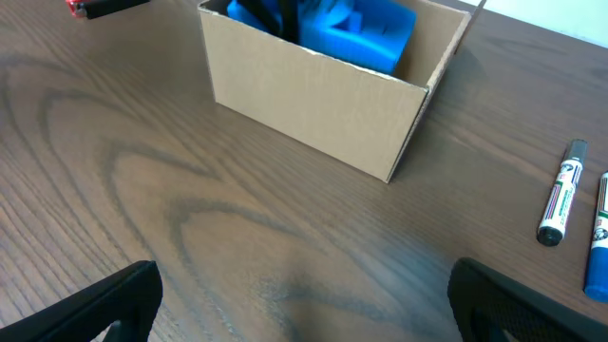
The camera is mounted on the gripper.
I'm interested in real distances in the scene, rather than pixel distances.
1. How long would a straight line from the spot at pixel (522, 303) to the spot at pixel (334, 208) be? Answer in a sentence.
The distance of the spot at pixel (522, 303) from the spot at pixel (334, 208) is about 7.3 in.
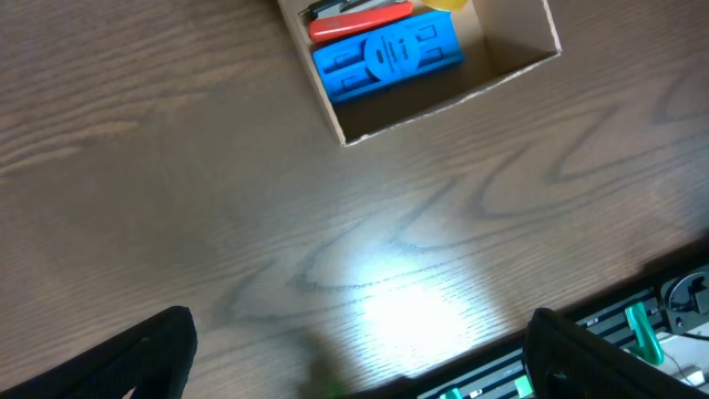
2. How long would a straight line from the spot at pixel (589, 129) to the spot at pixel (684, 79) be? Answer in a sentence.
The distance of the spot at pixel (589, 129) from the spot at pixel (684, 79) is about 4.8 in.
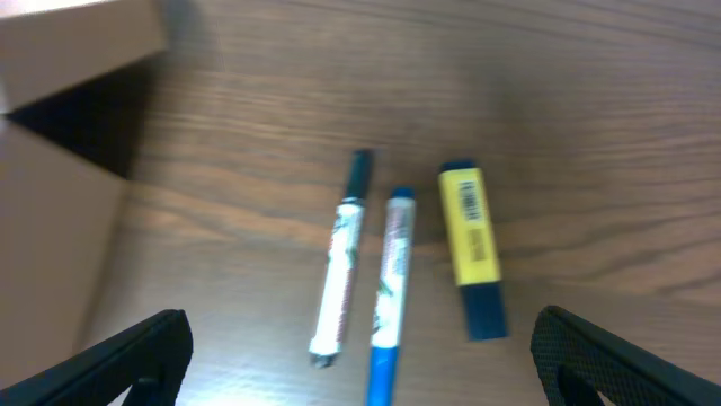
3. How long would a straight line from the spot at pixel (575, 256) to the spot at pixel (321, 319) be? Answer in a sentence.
The distance of the spot at pixel (575, 256) from the spot at pixel (321, 319) is about 6.9 in.
